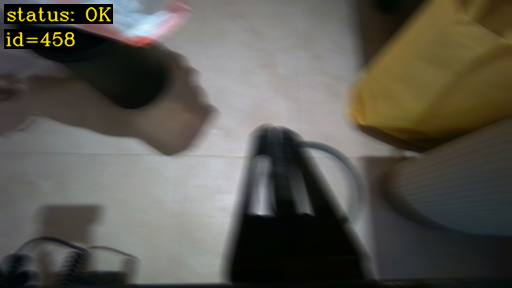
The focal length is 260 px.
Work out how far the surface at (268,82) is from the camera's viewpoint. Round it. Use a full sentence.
Relative to the camera, the surface at (268,82) sits at a depth of 75 cm.
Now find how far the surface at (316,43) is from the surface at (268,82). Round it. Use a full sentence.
Between the surface at (268,82) and the surface at (316,43), the distance is 20 cm.
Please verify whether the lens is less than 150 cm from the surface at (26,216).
yes
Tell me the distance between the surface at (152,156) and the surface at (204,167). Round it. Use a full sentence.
The surface at (152,156) and the surface at (204,167) are 14 cm apart.
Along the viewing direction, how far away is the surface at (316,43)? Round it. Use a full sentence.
The photo places the surface at (316,43) at a depth of 79 cm.
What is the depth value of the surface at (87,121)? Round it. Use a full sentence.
Looking through the camera, the surface at (87,121) is about 70 cm away.
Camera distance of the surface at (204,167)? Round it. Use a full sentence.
From the viewpoint of this photo, the surface at (204,167) is 67 cm away.
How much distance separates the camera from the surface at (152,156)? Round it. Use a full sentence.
The surface at (152,156) lies at roughly 67 cm from the camera.
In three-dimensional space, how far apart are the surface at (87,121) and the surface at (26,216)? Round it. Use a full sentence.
The surface at (87,121) and the surface at (26,216) sit about 27 cm from each other.
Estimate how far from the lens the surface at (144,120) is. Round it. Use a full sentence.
The estimated depth of the surface at (144,120) from the camera is 71 cm.
